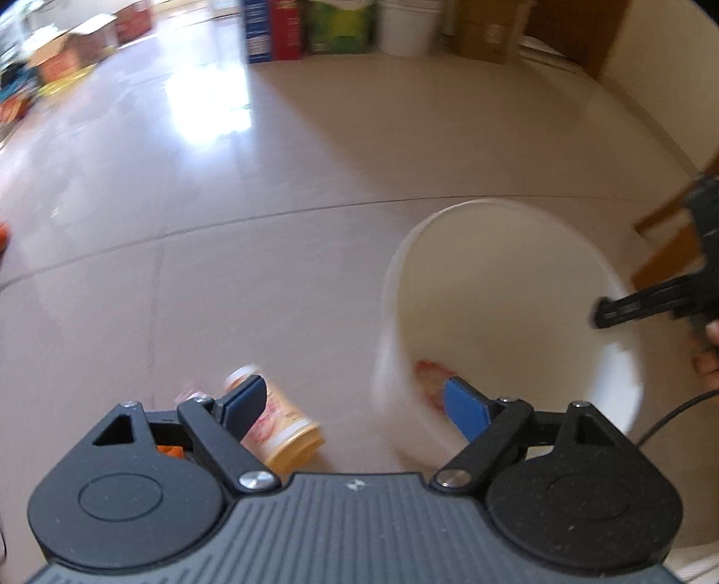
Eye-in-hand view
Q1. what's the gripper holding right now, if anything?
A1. it doesn't look like it's holding anything, since its jaws are open with nothing gripped between them.

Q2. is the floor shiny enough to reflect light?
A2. yes, there's a bright reflection

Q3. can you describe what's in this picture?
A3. a black gripper with its jaws open is over a shiny tiled floor, with a big white bucket, a container with a yellow-orange end, and some boxes in the background.

Q4. Quick one: depth of the white pail at pixel (404,27)? I need it in inches. Number only.
A4. 36.7

